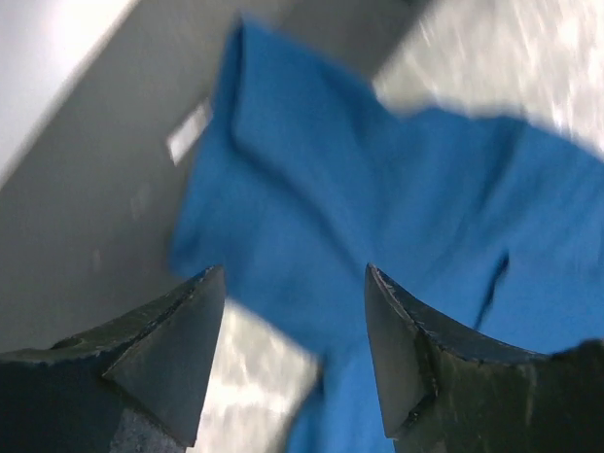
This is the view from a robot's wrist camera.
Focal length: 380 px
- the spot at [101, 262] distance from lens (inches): 8.0
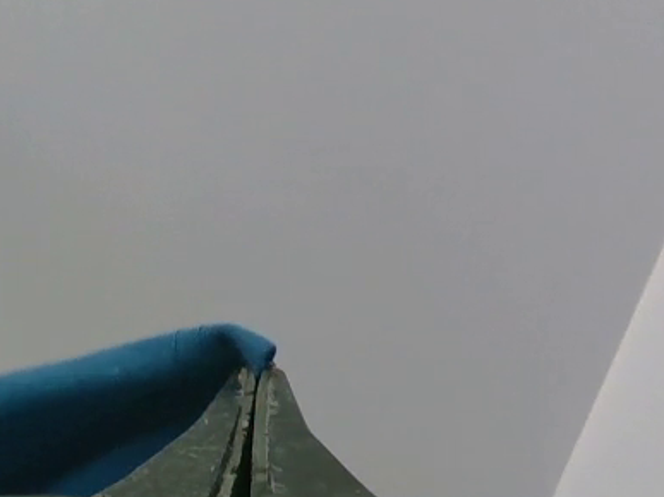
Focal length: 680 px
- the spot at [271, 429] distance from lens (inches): 4.0
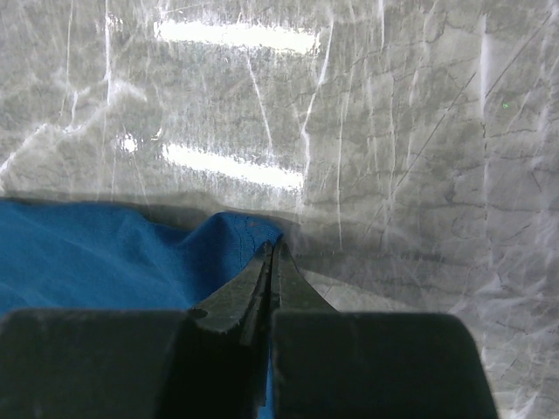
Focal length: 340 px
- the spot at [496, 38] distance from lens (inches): 3.7
